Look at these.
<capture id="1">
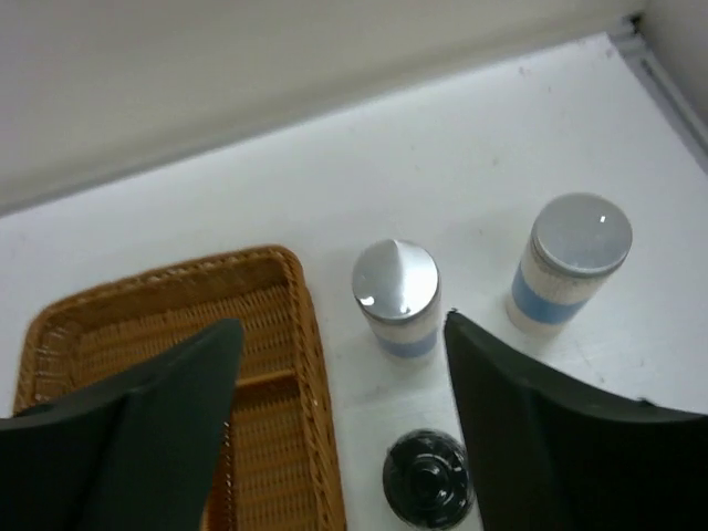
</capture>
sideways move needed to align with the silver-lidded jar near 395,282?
0.031 m to the right
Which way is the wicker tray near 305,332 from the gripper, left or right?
Left
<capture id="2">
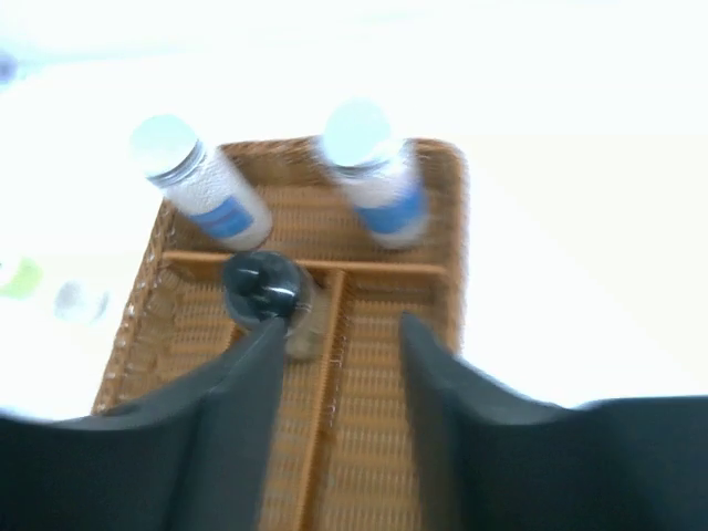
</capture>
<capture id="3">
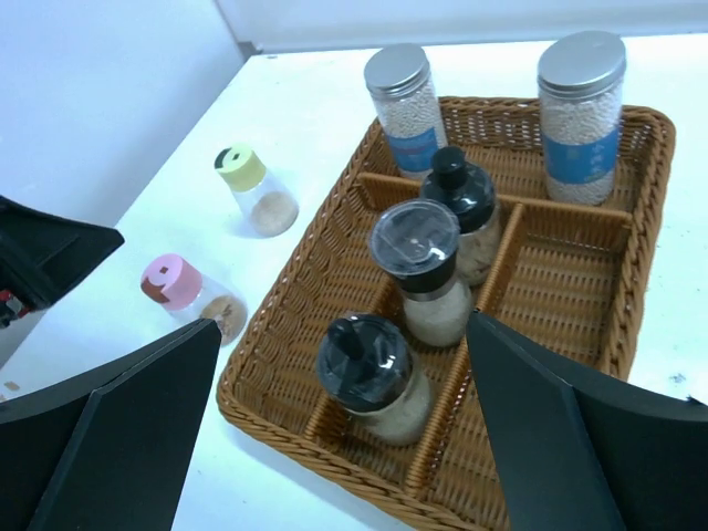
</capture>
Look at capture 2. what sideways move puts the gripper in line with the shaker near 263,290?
0.055 m to the left
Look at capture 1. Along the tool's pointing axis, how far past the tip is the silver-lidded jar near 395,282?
Roughly 0.095 m
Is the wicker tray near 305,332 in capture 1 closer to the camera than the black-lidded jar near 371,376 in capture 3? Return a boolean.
False
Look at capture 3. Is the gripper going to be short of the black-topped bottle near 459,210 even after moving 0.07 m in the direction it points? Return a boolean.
True
